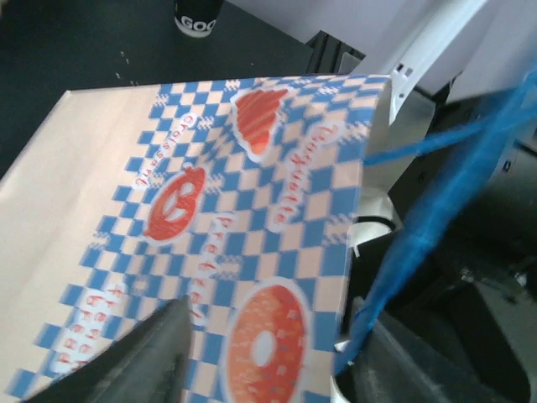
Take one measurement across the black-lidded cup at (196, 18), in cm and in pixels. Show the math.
Physical span ~ 6.5 cm
Edge pixels: (174, 18), (216, 18)
Span in pixels = 216 - 174 = 42 px
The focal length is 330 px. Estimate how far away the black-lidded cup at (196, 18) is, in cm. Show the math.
Distance = focal length * physical span / span in pixels = 330 * 6.5 / 42 = 51.1 cm
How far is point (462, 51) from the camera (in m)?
0.581
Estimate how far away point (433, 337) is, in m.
0.148
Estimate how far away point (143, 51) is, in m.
0.484
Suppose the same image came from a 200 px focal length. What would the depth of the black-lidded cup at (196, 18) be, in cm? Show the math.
Distance = focal length * physical span / span in pixels = 200 * 6.5 / 42 = 31.0 cm
